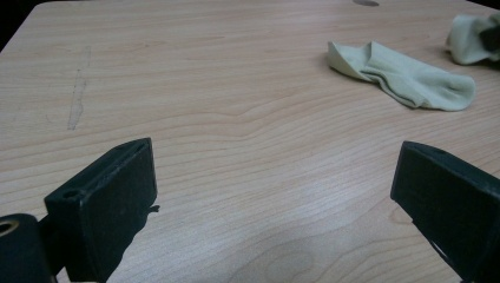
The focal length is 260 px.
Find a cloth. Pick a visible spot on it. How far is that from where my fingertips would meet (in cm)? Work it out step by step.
Where the fingertips would meet: at (271, 158), depth ~ 11.4 cm
Cloth: at (419, 85), depth ~ 24.6 cm
Ahead = object depth - fingertip depth = 24.6 - 11.4 = 13.2 cm
Right of the fingertips ~ 15.4 cm
Down from the fingertips ~ -6.2 cm
Straight-line distance = sqrt(ahead**2 + right**2 + down**2) = sqrt(13.2**2 + 15.4**2 + (-6.2)**2) = 21.2 cm
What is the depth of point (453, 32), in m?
0.301
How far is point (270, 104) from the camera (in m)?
0.221
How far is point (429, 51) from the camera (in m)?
0.326
